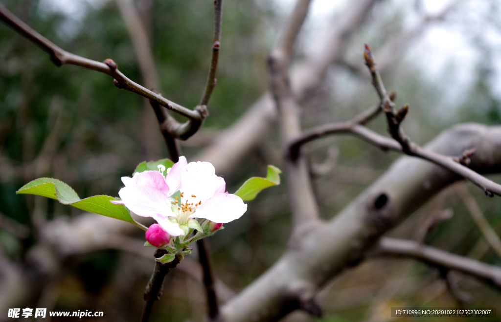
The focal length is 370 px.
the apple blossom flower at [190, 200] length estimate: 4.6cm.
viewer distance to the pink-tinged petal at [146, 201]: 12.8cm.
